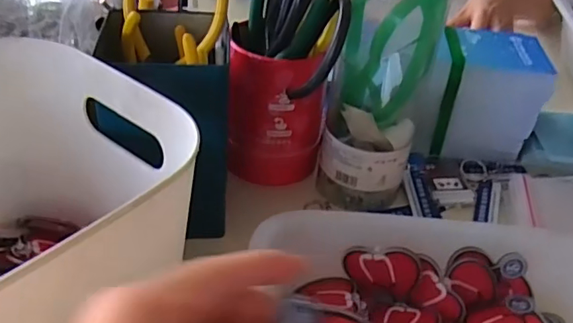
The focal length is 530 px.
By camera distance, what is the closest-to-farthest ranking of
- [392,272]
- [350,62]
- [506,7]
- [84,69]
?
[84,69], [392,272], [350,62], [506,7]

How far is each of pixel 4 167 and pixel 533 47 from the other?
0.457m

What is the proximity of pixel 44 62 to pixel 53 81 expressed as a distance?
0.013 meters

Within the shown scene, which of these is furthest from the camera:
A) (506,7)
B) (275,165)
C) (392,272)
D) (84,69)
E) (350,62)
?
(506,7)

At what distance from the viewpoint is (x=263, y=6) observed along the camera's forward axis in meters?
0.455

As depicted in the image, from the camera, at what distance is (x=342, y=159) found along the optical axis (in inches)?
16.95

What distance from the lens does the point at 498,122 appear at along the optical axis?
0.477 metres

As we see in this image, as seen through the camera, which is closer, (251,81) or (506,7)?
(251,81)

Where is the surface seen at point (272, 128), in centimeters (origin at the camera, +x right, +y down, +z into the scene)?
(-1.1, -2.8, 43.8)

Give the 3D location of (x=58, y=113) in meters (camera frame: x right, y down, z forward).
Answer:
(-0.148, -0.031, 0.345)

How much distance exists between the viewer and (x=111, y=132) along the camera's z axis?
0.328 m

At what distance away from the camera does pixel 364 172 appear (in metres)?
0.427

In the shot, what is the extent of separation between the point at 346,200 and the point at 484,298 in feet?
0.452

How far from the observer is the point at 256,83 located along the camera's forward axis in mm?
416

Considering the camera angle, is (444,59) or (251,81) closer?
(251,81)

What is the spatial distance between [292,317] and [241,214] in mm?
240

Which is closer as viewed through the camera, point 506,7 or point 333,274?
point 333,274

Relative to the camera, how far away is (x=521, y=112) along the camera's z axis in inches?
18.57

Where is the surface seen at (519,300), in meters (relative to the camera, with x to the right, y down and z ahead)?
(0.156, 0.093, 0.356)

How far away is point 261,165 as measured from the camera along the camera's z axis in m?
0.461

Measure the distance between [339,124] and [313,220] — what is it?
10.5 cm

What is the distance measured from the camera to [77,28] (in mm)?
439

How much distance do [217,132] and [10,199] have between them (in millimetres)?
152
